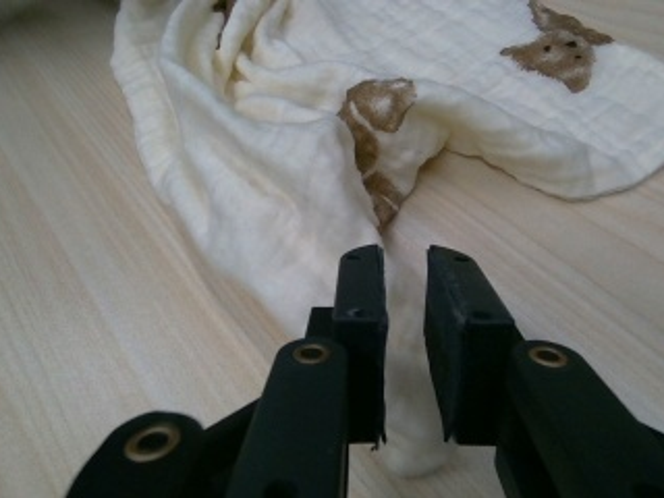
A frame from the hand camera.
[request] Please give distance of the cloth at (262, 125) from the surface at (366, 474). Report lengths in centimeters.
[reply] 10.2
[request] Find the distance between the surface at (366, 474) and the camera. Report lengths in centimeters.
[reply] 11.8
[request] In this picture, how far from the camera is the cloth at (262, 125)? Report lengths in centimeters.
[reply] 13.5
[request] The surface at (333, 376) and the surface at (409, 258): which of them is farther from the lens?
[reply] surface at (409, 258)
[request] What is the true 3D distance from the surface at (374, 146) to the surface at (534, 104)? Report lengths in centimeters.
[reply] 7.5
[request] Which is more close to camera, the surface at (413, 422) or the surface at (534, 104)?
[reply] surface at (413, 422)
[request] Estimate the camera's range to the surface at (374, 146). Report lengths in centimeters.
[reply] 15.2
